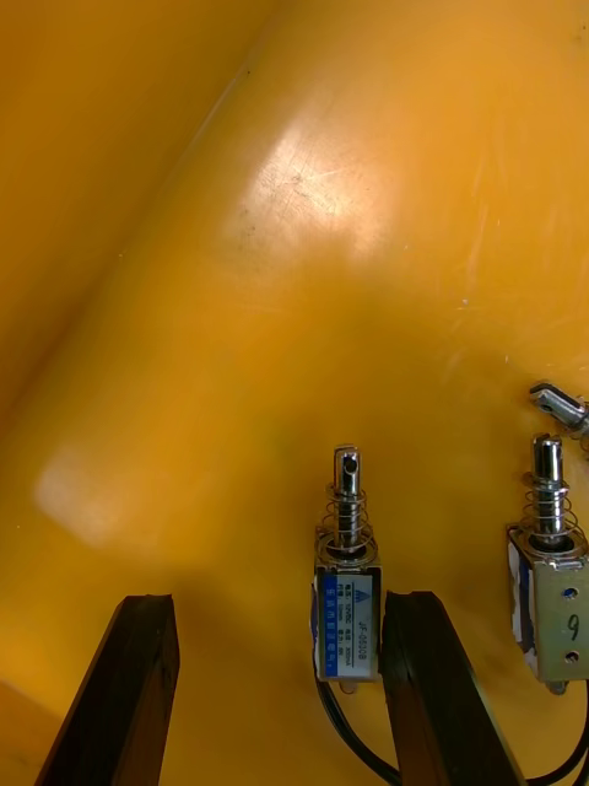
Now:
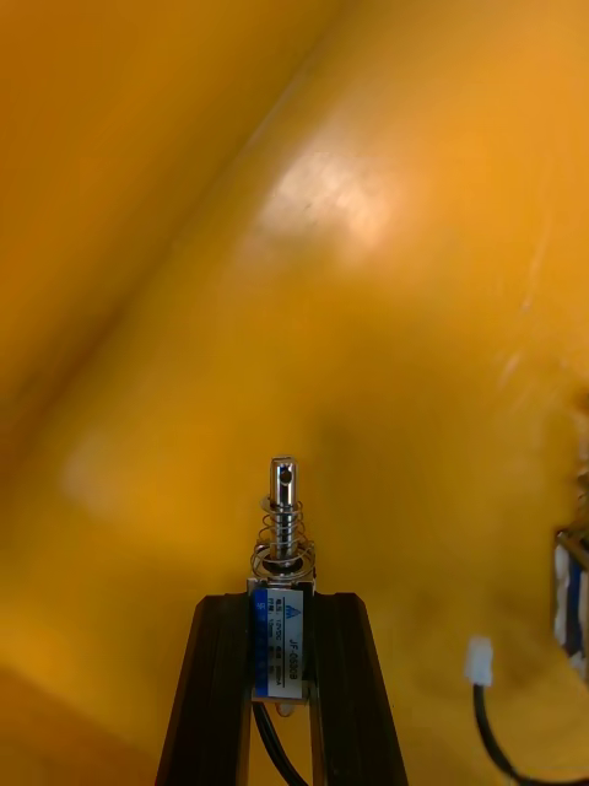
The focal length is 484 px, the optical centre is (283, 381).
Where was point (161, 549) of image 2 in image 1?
[119, 553]
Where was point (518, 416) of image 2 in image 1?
[463, 413]
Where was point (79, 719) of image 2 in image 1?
[49, 722]
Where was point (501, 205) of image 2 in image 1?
[433, 204]
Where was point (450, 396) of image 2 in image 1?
[394, 395]
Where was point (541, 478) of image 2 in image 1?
[491, 475]
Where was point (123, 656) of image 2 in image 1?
[89, 659]
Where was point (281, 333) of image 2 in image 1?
[223, 338]
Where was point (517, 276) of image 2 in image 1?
[453, 274]
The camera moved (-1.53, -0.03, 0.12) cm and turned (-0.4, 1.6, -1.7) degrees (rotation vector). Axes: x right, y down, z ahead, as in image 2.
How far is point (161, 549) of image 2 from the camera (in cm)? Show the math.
Match in image 1: (119, 553)
Lens distortion: small
Without the rotation = (119, 553) rotated by (0.4, -1.6, 1.7) degrees = (99, 546)
Parallax in x = 99 − 161 = -62 px
Pixels from centre = 99 − 283 = -184 px
Depth = (focal length × move right − pixels from centre × move ahead) ÷ parallax = (484 × (-1.53) − (-184) × 0.12) ÷ (-62) = (-740.52 − (-22.08)) ÷ (-62) = -718.44 ÷ (-62) = 11.6 cm
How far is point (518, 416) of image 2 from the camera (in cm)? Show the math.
Match in image 1: (463, 413)
Lens distortion: small
Without the rotation = (463, 413) rotated by (0.4, -1.6, 1.7) degrees = (447, 414)
Parallax in x = 447 − 518 = -71 px
Pixels from centre = 447 − 283 = 164 px
Depth = (focal length × move right − pixels from centre × move ahead) ÷ parallax = (484 × (-1.53) − 164 × 0.12) ÷ (-71) = (-740.52 − 19.68) ÷ (-71) = -760.2 ÷ (-71) = 10.7 cm
